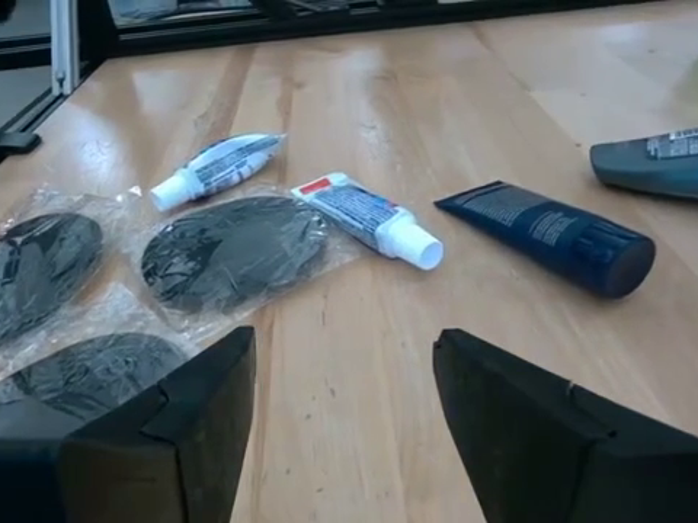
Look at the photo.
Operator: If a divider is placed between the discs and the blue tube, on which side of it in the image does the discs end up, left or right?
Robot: Left
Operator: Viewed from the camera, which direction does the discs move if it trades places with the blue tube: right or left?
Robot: Right
